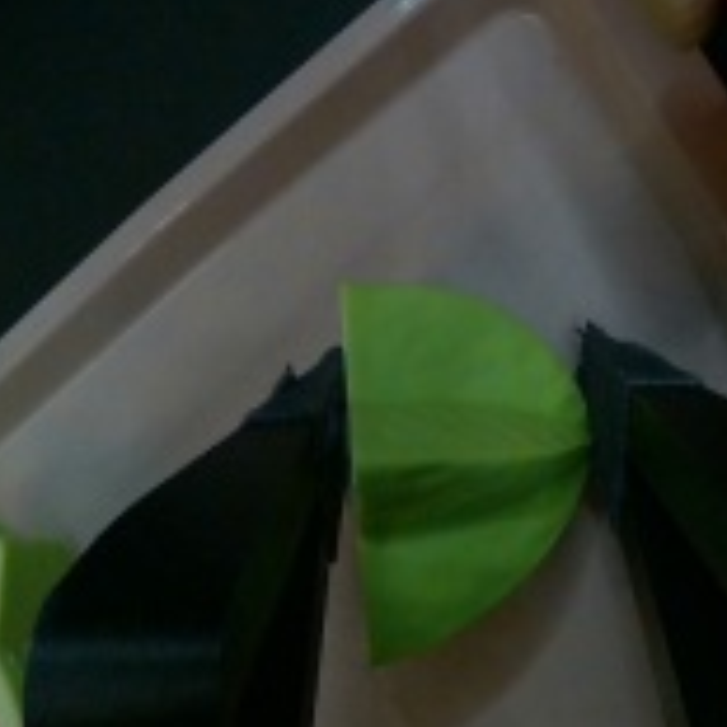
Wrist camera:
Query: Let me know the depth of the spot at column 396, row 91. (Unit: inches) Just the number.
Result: 6.5
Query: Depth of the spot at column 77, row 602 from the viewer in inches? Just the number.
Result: 3.0
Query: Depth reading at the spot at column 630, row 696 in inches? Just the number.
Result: 5.7
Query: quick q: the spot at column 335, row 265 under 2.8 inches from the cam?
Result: No.
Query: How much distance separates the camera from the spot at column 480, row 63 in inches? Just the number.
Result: 6.3
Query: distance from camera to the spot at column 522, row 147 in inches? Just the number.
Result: 6.2
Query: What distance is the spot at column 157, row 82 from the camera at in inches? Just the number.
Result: 7.5
